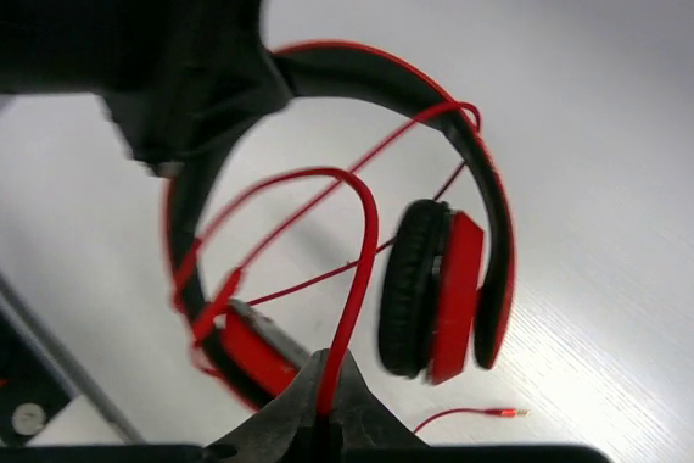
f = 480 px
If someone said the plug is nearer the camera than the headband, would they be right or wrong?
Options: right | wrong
wrong
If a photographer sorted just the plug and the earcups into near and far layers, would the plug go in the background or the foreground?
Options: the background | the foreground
the background
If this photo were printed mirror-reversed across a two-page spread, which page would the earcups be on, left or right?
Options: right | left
left
